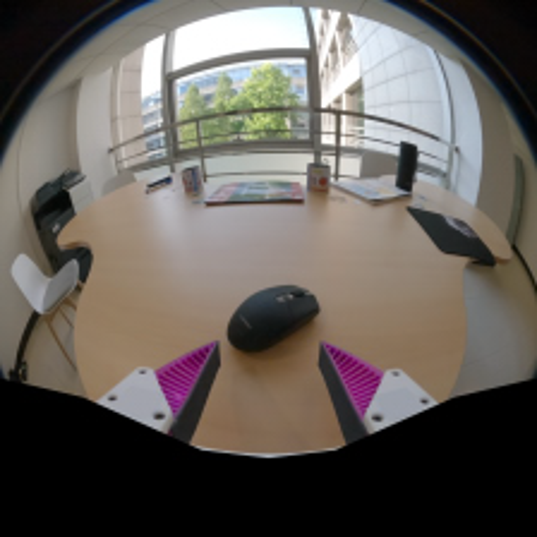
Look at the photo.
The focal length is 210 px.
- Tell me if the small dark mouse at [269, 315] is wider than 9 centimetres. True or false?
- false
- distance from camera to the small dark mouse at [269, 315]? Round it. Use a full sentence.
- The distance from the camera to the small dark mouse at [269, 315] comes out to 21 centimetres.
